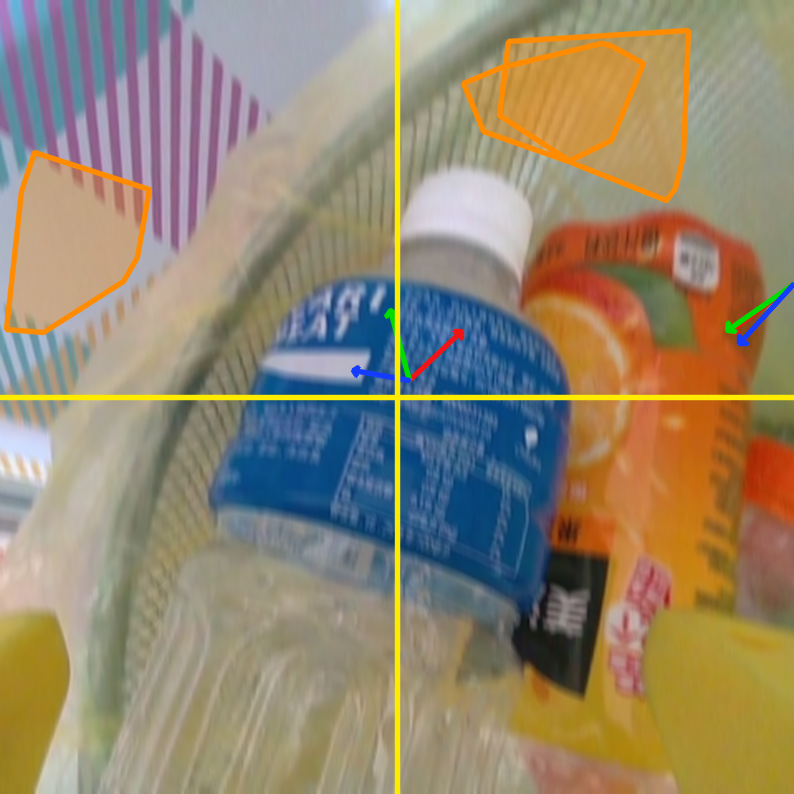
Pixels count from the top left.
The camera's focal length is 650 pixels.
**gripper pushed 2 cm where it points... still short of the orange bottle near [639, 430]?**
yes

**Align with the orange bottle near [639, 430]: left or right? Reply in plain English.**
Easy: right.

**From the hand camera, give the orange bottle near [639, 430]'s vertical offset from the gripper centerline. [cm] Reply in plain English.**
Moving 0.5 cm up aligns it.

